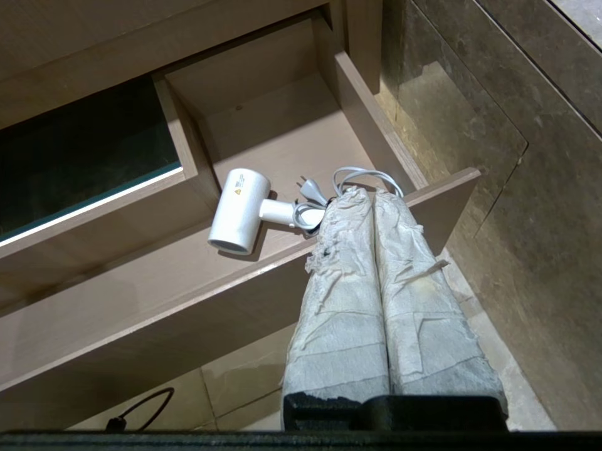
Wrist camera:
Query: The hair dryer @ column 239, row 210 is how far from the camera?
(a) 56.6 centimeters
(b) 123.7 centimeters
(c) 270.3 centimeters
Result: a
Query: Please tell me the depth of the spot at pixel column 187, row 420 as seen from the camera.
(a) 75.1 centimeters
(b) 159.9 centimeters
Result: a
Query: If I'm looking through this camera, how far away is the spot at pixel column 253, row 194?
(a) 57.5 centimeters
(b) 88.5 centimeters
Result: a
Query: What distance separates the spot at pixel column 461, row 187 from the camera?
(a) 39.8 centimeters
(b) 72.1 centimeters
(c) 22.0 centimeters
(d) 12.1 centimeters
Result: a
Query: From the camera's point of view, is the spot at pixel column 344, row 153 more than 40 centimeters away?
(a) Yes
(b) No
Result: a
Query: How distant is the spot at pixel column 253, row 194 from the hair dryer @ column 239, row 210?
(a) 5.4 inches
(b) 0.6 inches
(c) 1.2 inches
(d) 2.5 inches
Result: c
